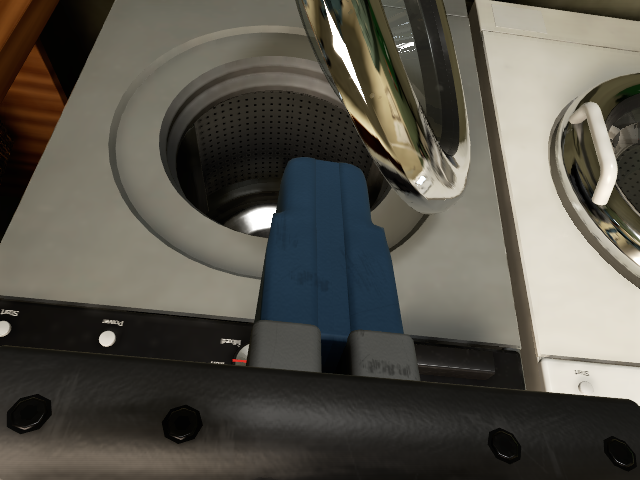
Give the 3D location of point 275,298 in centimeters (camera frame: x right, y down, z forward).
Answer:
(-0.8, 1.0, 8.4)

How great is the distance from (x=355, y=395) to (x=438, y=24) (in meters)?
0.666

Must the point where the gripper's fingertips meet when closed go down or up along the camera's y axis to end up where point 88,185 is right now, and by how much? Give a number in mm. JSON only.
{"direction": "up", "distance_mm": 60}

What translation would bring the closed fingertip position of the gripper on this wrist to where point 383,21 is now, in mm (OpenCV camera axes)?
(45, -141, 192)

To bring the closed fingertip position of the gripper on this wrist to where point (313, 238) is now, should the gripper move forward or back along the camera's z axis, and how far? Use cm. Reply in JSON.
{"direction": "back", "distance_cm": 3.5}

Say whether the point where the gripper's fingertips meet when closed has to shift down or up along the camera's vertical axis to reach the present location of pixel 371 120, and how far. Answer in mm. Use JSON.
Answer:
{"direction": "up", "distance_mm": 79}

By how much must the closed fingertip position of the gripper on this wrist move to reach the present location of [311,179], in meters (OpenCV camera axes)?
(0.000, -0.007, -0.021)

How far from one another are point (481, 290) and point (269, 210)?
23.89 inches

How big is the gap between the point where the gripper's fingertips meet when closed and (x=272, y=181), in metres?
1.016

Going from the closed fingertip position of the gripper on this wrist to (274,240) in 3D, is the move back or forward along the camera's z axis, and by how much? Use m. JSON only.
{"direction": "back", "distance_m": 0.037}

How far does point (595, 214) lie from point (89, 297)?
638mm

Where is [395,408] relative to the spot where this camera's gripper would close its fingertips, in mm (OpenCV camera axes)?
(12, 30, -65)

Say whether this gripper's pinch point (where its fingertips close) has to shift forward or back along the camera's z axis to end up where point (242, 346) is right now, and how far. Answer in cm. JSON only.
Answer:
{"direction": "forward", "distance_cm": 35.2}

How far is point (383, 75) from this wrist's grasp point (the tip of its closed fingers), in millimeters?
228

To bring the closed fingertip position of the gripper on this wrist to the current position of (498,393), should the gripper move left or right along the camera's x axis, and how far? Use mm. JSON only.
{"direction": "right", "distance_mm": 29}

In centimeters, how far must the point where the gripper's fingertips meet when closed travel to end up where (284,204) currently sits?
2.7

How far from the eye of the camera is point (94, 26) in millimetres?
1052

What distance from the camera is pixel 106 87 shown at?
67.5 cm

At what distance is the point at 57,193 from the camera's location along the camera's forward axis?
579 mm

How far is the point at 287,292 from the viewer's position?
0.085 m
